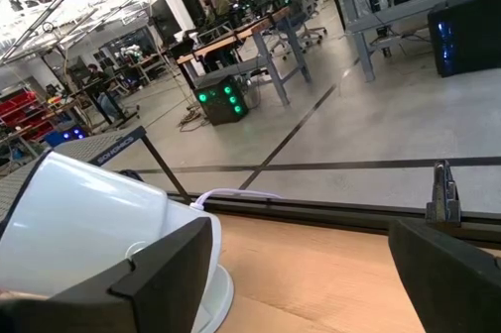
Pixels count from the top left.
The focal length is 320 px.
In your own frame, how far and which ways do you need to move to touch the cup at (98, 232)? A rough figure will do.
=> The fingertips need to go 133 millimetres left, 59 millimetres down and 98 millimetres forward.
